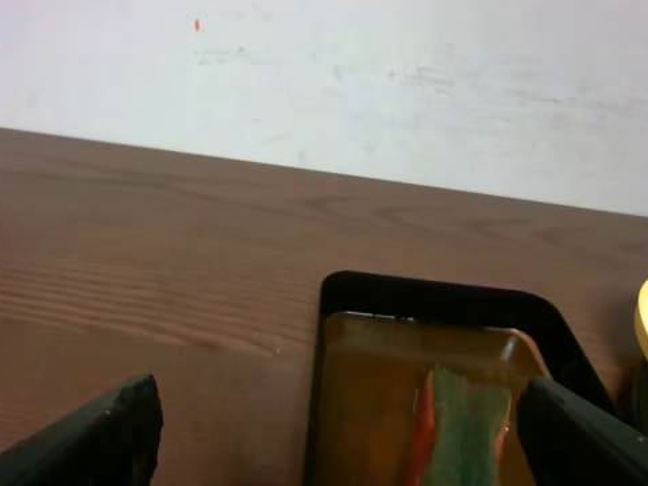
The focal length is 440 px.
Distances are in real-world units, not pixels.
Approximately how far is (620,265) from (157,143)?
604mm

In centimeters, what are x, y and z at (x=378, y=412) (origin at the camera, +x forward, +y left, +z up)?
(28.1, -3.5, -10.9)

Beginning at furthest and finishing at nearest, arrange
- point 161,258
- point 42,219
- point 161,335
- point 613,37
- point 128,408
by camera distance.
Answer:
point 613,37 > point 42,219 > point 161,258 > point 161,335 > point 128,408

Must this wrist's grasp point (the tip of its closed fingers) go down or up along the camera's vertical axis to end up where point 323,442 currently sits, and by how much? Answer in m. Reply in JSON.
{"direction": "down", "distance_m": 0.084}

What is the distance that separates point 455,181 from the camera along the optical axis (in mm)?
605

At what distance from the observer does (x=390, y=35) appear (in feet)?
1.679

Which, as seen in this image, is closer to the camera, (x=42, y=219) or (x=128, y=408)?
(x=128, y=408)

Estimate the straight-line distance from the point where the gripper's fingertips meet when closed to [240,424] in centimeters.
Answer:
19.7

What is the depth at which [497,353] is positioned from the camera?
1.110 ft

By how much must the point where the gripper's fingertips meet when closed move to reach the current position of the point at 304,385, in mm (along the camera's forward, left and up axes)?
(203, 16, -63)

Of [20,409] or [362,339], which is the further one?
[362,339]

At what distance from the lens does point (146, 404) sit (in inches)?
3.67

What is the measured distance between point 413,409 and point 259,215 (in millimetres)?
280

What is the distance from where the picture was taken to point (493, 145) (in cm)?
57.3

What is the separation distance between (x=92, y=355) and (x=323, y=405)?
0.160m

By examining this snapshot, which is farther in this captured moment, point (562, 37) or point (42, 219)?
point (562, 37)

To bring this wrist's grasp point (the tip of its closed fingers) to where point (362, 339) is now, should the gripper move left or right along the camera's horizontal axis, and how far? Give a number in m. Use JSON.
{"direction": "right", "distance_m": 0.027}

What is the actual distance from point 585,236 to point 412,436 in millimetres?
402

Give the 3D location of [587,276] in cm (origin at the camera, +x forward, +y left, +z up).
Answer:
(45.7, -28.4, -3.5)

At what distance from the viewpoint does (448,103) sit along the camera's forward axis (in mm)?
548

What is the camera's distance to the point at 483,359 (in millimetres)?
330

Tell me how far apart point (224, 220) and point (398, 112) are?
263mm

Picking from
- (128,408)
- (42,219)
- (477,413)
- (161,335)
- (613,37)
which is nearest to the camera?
(128,408)

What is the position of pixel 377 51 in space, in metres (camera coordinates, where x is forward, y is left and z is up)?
(0.522, -0.064, 0.229)

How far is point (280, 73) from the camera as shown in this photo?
0.546 m

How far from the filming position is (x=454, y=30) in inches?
19.81

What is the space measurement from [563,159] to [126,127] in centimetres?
59.3
